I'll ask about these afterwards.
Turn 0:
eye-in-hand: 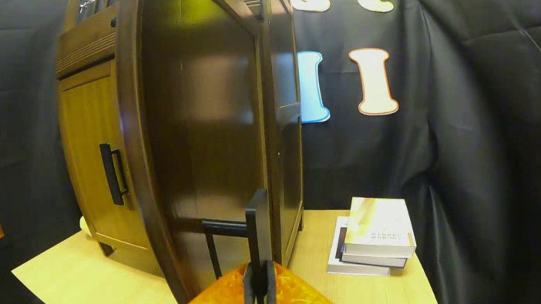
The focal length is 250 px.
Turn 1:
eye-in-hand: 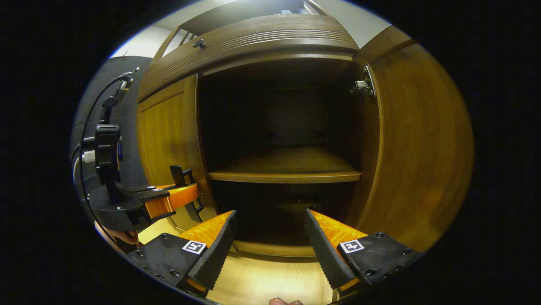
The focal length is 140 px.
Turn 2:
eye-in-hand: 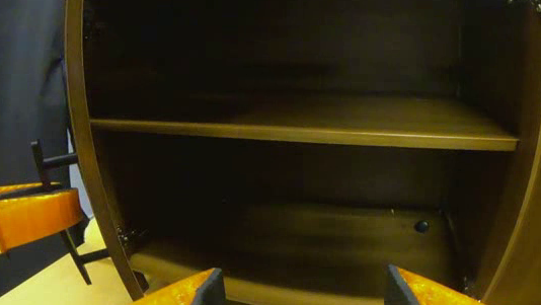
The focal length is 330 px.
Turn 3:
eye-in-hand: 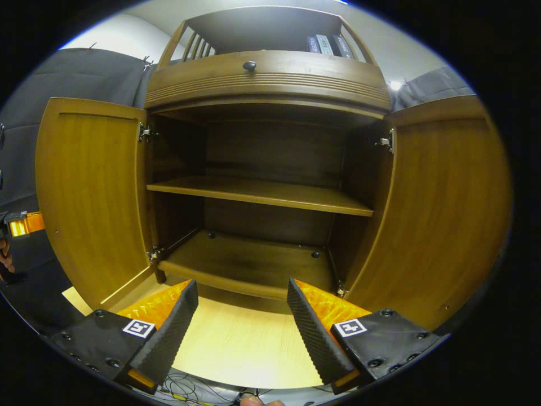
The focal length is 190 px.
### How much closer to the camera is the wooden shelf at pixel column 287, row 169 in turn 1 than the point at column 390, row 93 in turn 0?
62 centimeters

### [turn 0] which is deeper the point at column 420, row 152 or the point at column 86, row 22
The point at column 420, row 152

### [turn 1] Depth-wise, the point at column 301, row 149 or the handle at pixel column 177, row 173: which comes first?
The handle at pixel column 177, row 173

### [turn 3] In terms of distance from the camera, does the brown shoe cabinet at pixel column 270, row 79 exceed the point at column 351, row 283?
No

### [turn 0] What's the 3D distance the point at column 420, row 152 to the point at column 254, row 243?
96 centimeters

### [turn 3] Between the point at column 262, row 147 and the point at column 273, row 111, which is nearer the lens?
The point at column 273, row 111

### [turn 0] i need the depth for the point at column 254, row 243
12 centimeters

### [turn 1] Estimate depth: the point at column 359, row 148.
19 centimeters

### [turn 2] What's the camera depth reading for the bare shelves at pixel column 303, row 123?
33 centimeters

